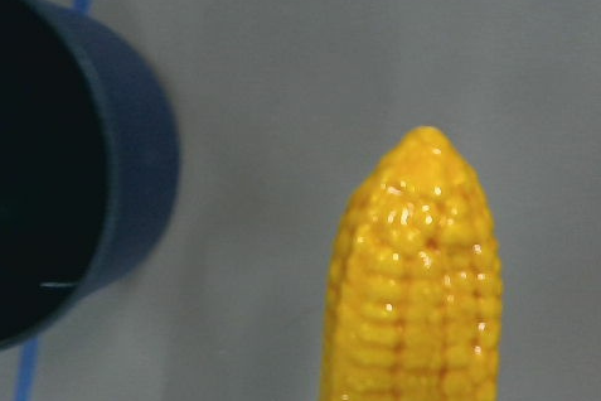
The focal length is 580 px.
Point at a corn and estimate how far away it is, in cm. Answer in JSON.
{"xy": [416, 319], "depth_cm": 11.6}
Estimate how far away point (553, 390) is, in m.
0.316
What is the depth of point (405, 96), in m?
0.308
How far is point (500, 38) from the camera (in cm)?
29.9
